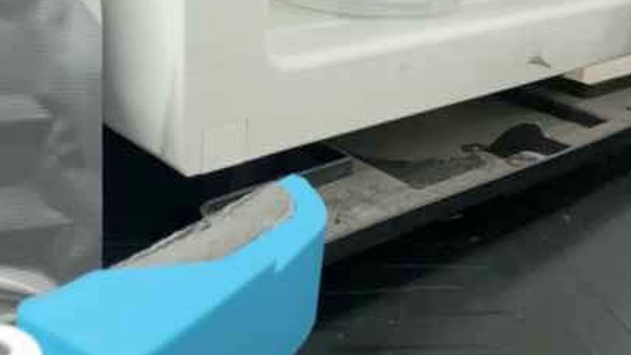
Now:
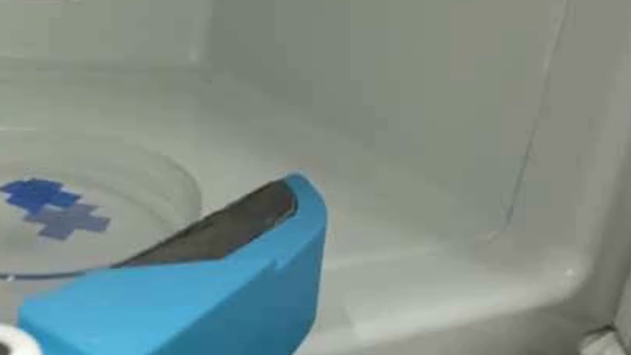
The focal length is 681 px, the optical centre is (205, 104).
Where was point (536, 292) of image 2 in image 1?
out of view
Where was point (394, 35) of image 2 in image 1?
out of view
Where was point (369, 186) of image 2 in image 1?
out of view
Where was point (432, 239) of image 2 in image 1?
out of view
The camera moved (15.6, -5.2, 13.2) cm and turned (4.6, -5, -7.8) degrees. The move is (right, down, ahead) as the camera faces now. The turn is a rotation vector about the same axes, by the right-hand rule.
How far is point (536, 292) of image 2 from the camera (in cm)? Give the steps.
Same point in image 1: out of view, so can't triangulate
Estimated depth: about 20.7 cm
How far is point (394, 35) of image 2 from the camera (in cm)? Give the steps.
Same point in image 1: out of view, so can't triangulate
Estimated depth: about 27.8 cm
